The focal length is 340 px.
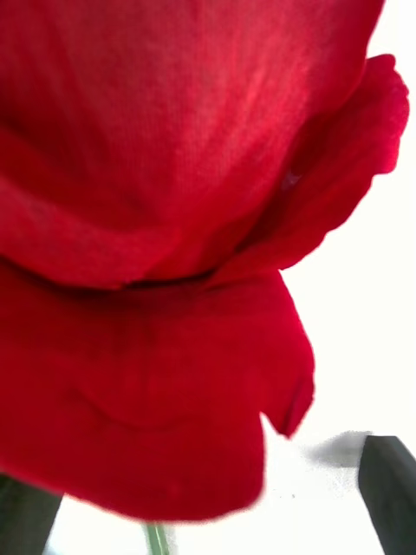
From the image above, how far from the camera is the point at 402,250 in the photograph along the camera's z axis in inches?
3.43

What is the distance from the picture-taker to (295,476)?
10.8cm

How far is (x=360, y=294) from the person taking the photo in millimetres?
91

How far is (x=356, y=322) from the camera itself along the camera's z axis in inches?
3.66

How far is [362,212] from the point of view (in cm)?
8.5

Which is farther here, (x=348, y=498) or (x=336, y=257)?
(x=348, y=498)

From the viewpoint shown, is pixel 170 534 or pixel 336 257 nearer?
pixel 336 257

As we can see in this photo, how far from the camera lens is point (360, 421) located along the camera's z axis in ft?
0.33

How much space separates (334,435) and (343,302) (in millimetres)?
43

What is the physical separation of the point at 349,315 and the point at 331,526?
7.7cm

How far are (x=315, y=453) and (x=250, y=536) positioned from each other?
4.0cm

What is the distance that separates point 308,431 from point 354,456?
18mm

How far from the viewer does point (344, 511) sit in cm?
11.1

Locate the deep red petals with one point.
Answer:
(174, 260)

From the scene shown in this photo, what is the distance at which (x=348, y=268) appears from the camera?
0.09 m

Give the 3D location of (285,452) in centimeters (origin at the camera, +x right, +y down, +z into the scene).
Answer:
(2.6, 5.4, 10.6)

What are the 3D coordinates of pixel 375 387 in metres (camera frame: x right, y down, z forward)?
(0.050, 0.032, 0.098)
